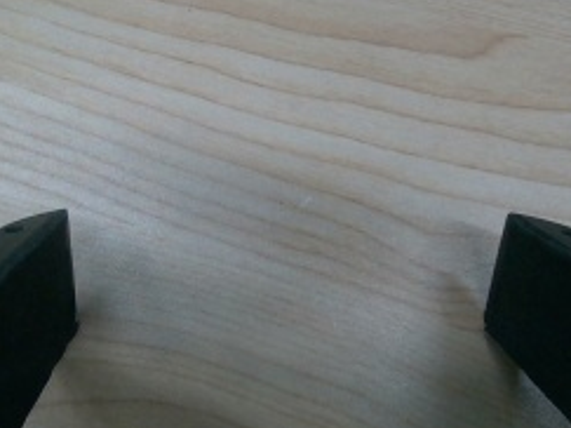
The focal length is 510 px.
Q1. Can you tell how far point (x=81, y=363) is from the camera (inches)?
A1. approximately 3.7 in

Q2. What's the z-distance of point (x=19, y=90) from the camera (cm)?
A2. approximately 12.2 cm

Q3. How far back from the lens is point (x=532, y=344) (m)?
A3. approximately 0.084 m

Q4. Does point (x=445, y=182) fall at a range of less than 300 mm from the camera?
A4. yes

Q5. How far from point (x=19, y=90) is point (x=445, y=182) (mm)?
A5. approximately 105 mm

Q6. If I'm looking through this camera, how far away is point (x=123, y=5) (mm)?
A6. approximately 138 mm

